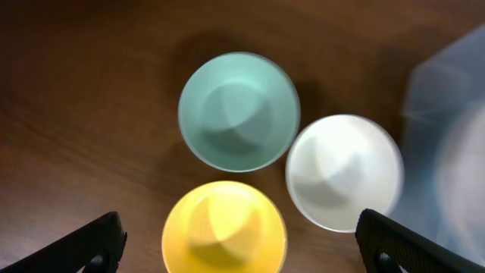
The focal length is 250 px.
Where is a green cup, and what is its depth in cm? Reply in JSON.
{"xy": [239, 102], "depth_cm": 29.3}
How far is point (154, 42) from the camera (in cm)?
29.3
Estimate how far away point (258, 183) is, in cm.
29.0
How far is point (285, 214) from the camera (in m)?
0.289
